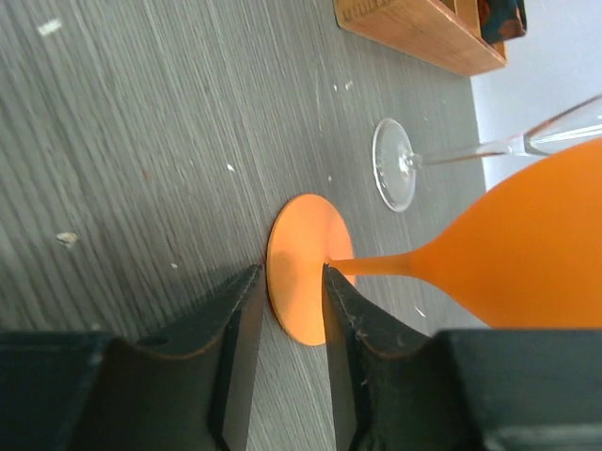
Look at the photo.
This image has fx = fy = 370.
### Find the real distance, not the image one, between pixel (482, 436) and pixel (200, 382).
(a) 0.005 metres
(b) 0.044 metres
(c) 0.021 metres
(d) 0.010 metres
(b)

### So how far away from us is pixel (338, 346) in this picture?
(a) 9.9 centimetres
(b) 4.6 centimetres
(a)

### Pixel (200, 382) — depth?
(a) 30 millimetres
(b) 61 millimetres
(b)

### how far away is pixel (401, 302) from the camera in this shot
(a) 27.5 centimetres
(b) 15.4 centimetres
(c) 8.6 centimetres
(a)

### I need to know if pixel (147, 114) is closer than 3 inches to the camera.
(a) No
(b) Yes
(a)

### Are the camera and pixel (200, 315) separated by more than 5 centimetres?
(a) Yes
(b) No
(a)

